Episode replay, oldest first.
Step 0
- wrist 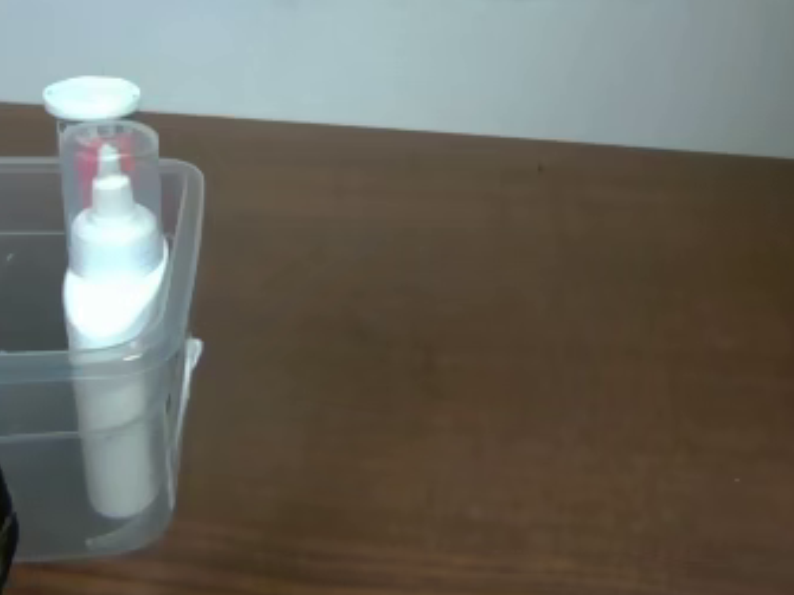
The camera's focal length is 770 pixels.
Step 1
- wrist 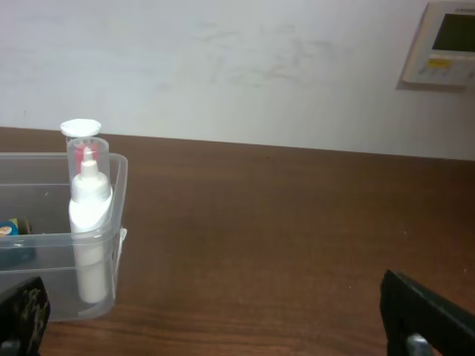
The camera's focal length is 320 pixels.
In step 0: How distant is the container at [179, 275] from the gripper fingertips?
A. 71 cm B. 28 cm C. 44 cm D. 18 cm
D
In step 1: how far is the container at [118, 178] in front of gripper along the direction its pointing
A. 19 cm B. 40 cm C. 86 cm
A
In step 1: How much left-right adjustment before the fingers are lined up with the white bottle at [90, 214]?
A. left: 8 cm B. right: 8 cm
A
